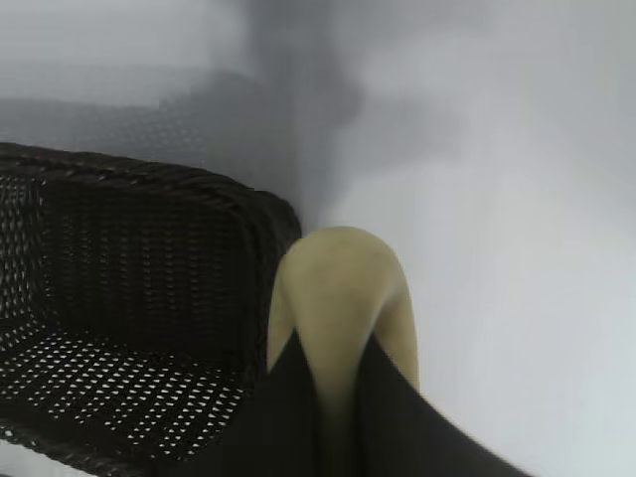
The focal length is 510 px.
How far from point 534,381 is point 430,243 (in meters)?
0.09

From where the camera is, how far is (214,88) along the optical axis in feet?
1.05

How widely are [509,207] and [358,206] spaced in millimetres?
83

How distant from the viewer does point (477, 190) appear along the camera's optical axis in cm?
27.9

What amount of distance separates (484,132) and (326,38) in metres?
0.10

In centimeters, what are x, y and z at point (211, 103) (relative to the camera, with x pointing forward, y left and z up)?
(32.1, 6.9, 7.8)

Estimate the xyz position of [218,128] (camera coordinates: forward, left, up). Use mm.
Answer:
(321, 65, 62)

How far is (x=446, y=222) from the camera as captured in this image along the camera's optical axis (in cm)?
28.6

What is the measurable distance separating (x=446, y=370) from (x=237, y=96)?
0.678 feet

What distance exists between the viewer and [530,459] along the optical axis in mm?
286

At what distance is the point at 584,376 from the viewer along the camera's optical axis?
27.4 centimetres

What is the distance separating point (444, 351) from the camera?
296 millimetres

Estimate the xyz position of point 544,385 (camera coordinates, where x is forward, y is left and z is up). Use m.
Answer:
(0.280, -0.121, -0.086)

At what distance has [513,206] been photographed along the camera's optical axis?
10.80 inches

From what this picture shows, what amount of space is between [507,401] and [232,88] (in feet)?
0.80

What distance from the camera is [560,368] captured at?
0.908ft

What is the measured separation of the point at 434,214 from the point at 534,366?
0.10 m

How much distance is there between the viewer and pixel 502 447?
0.29 metres
